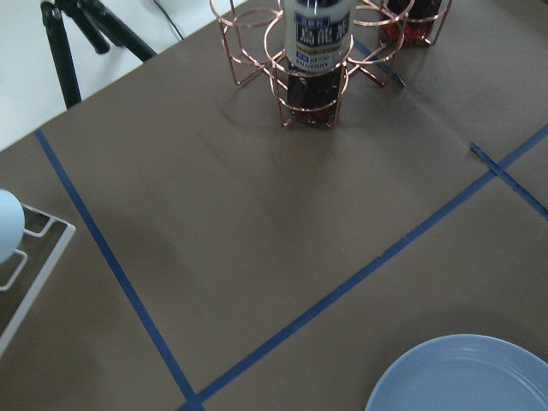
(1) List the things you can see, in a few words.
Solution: Copper wire rack, bottles, plate, white rack, blue tape, black legs
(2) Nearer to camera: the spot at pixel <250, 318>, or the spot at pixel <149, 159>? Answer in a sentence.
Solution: The nearer one is the spot at pixel <250, 318>.
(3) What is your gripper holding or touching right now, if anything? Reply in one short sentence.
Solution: No gripper can be seen in this view, and nothing appears to be held.
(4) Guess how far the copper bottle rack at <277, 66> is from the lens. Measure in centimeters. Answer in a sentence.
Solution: I'd say 42.1 centimetres.
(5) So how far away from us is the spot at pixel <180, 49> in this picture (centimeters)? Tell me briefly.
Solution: Around 54.0 centimetres.
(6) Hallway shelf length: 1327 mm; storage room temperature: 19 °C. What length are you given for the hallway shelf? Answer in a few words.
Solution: 1327 mm
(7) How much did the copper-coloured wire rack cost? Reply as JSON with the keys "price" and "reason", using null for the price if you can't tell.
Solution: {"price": null, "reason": "The photo doesn't show what the rack cost."}
